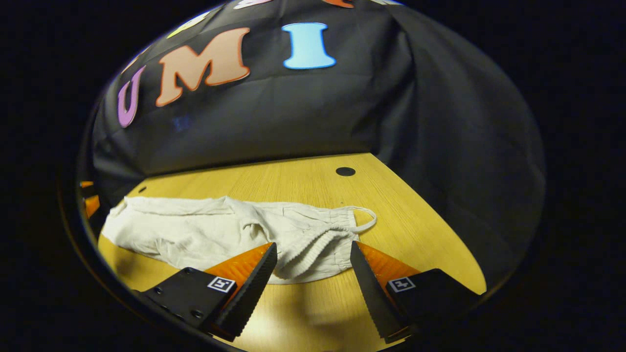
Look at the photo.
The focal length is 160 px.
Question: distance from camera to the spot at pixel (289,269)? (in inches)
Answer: Close to 5.8 in.

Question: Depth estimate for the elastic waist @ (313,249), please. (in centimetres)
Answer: It's roughly 16.3 cm from the lens.

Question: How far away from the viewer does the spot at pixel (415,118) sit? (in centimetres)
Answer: Approximately 54.1 cm.

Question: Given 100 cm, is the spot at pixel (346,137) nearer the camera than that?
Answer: yes

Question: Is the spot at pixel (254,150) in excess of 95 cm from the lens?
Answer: no

